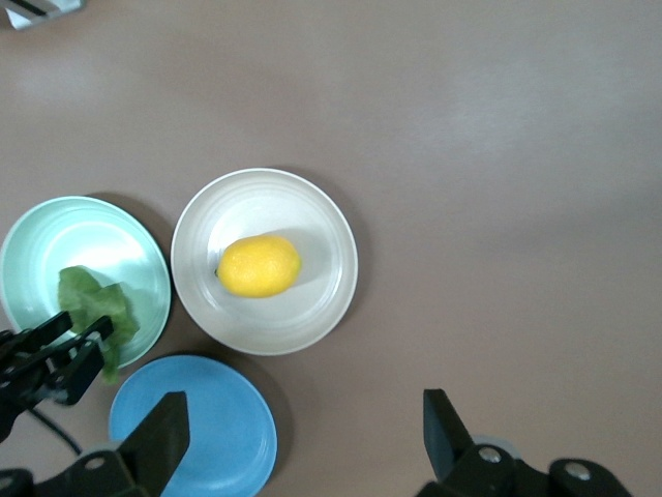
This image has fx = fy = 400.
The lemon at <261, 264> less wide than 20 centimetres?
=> yes
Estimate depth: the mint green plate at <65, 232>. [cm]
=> 45.9
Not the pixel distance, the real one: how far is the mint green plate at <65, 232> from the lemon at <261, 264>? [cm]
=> 25.5
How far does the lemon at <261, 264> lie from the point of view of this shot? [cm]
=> 38.2
